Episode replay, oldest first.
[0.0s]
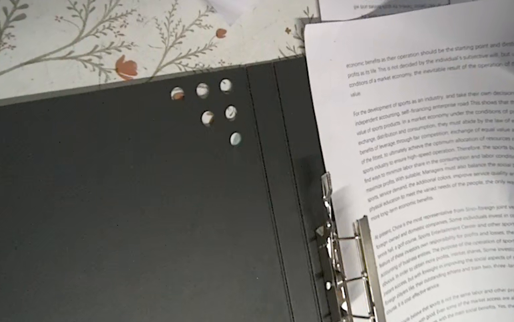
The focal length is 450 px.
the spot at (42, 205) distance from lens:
0.22 m.
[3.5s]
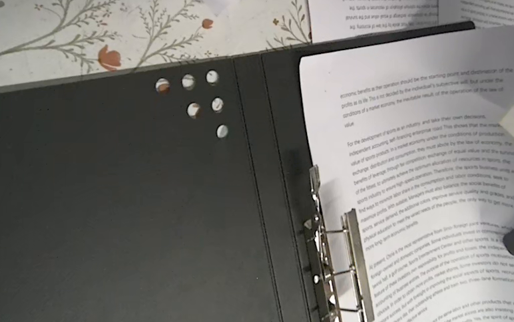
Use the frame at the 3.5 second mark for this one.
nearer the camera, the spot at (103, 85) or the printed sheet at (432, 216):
The spot at (103, 85).
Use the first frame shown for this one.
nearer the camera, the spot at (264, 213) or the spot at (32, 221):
The spot at (32, 221).
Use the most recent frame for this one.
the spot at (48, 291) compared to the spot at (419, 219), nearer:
The spot at (48, 291).
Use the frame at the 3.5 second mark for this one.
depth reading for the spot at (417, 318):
0.35 m.
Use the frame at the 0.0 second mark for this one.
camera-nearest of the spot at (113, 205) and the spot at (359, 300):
The spot at (113, 205).
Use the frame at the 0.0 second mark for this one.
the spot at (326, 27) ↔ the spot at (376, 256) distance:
0.15 m.
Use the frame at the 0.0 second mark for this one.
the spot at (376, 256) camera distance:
0.32 m.
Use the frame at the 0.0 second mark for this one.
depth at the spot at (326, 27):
0.30 m.
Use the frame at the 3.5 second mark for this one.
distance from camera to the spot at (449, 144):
0.37 m.
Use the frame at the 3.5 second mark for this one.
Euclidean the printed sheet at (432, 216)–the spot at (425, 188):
0.02 m.
